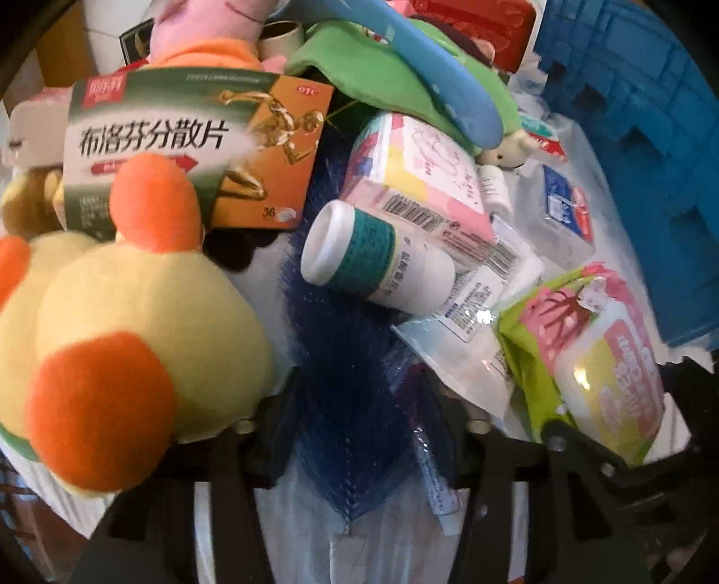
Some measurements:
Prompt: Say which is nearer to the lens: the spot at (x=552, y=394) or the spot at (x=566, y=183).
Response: The spot at (x=552, y=394).

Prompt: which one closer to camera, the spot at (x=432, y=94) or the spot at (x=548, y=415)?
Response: The spot at (x=548, y=415).

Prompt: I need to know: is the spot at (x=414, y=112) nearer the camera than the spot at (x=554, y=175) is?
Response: Yes.

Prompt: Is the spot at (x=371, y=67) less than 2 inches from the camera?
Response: No.

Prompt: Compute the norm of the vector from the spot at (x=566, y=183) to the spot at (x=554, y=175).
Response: 0.6 inches.

